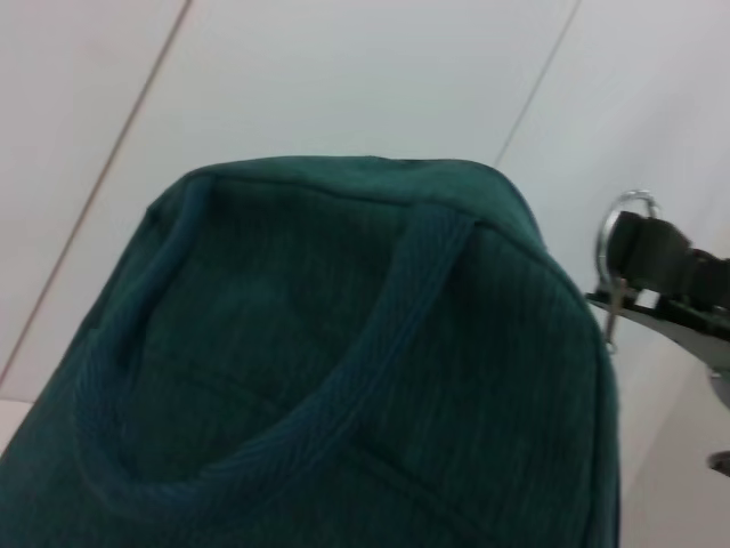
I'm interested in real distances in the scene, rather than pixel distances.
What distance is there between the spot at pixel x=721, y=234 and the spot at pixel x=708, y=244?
The segment joining the spot at pixel x=721, y=234 and the spot at pixel x=708, y=244 has a length of 4.7 centimetres.
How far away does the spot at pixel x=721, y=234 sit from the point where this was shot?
From the viewpoint of this photo, the spot at pixel x=721, y=234 is 126.2 centimetres away.
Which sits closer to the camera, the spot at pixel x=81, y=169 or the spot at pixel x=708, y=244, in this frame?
In this photo, of the spot at pixel x=81, y=169 and the spot at pixel x=708, y=244, the one closer to the camera is the spot at pixel x=81, y=169.
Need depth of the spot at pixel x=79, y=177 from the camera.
Relative to the camera, the spot at pixel x=79, y=177 sits at a depth of 40.6 centimetres.
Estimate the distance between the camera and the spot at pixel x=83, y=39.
The spot at pixel x=83, y=39 is at a depth of 37.7 centimetres.
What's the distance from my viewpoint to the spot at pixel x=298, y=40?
From the lens, the spot at pixel x=298, y=40 is about 46.9 centimetres away.
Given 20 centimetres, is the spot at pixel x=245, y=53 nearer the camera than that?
no
